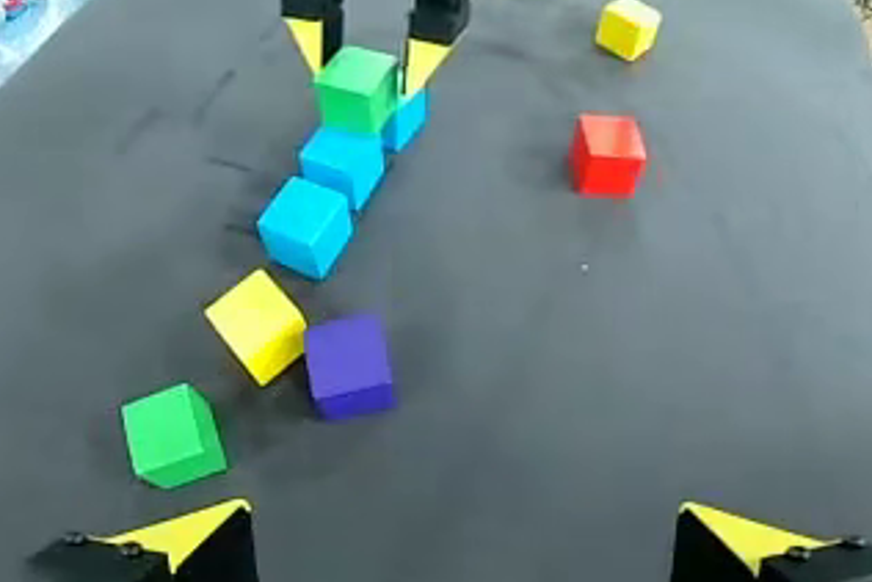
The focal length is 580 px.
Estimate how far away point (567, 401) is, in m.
0.242
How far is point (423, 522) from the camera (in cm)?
21.4
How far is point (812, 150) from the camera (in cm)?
33.4
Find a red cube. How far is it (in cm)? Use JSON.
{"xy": [605, 147], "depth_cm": 27.5}
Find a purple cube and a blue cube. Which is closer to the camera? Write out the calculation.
Purple cube: at (346, 348), depth ~ 21.7 cm
Blue cube: at (304, 224), depth ~ 24.3 cm
Compare the depths: 21.7 < 24.3
Answer: purple cube
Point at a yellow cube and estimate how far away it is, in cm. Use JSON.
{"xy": [260, 326], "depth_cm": 21.9}
